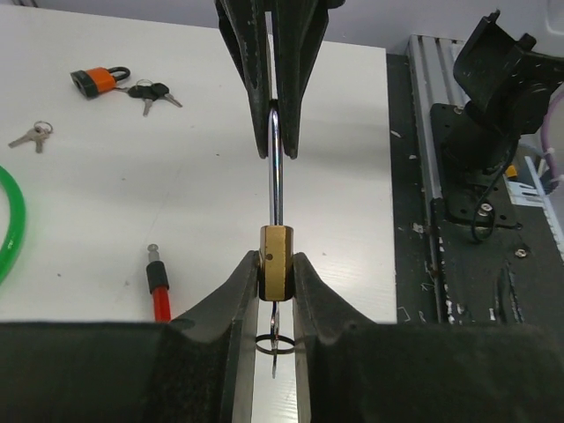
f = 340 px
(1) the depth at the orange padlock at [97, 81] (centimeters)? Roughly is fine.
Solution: 45 centimeters.
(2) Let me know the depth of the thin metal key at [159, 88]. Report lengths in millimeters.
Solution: 462 millimeters.
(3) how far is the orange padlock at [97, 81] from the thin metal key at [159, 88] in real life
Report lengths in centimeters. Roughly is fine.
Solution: 8 centimeters.
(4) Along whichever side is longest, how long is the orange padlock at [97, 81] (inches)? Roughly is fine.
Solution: 3 inches.
